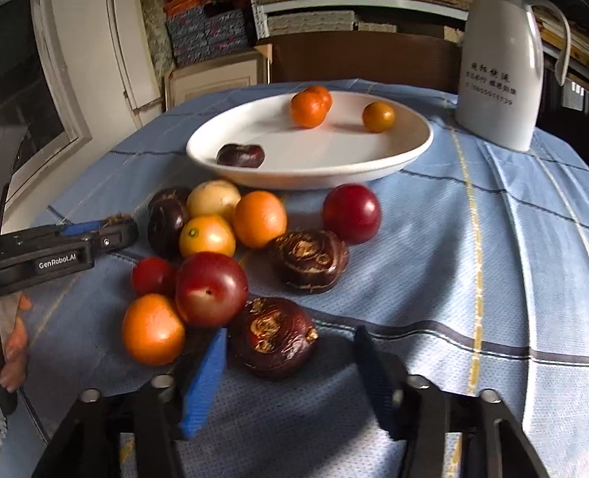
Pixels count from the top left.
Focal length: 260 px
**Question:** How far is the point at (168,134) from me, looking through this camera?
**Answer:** about 41.0 centimeters

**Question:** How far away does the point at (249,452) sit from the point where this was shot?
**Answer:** about 8.7 centimeters

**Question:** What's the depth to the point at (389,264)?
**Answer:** about 15.6 centimeters

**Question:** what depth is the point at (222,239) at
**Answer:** about 15.1 centimeters

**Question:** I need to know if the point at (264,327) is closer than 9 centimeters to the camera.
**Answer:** no

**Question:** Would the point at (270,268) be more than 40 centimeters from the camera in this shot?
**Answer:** no

